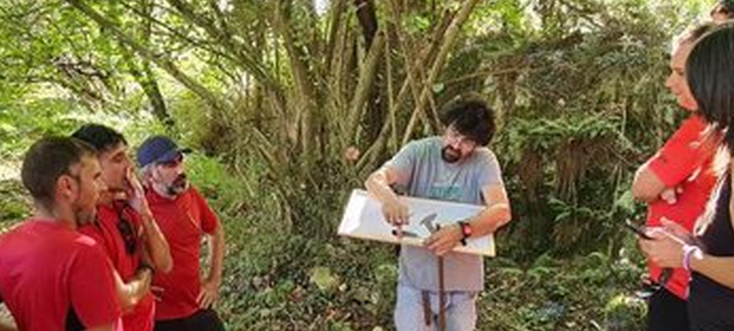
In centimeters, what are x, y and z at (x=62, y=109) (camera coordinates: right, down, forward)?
(-462, -84, 983)

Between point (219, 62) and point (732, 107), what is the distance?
512cm

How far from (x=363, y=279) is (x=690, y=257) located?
3553 mm

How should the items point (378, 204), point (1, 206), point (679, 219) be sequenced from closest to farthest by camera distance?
point (679, 219), point (378, 204), point (1, 206)

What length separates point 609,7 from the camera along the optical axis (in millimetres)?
6565

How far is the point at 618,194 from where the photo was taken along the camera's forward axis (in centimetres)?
548

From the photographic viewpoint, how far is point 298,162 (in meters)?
5.99

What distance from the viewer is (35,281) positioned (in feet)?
7.03

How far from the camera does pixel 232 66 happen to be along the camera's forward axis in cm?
651

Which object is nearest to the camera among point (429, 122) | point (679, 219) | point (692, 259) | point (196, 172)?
point (692, 259)

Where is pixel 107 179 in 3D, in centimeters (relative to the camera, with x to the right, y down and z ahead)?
(-124, 7, 307)

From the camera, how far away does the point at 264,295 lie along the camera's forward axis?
5.59 m

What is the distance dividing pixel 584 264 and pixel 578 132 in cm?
116

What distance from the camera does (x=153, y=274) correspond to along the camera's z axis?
321 cm

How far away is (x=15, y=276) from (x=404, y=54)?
2921 mm

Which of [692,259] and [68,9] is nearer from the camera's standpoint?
[692,259]

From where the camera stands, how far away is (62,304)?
2134 mm

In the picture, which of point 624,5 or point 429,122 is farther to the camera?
point 624,5

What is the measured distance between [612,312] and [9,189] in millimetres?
11193

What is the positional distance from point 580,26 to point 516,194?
1.96m

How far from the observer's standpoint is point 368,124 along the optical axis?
19.1 feet

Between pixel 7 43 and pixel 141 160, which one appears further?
pixel 7 43

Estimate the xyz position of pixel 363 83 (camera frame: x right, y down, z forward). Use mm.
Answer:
(-22, -664, 5266)
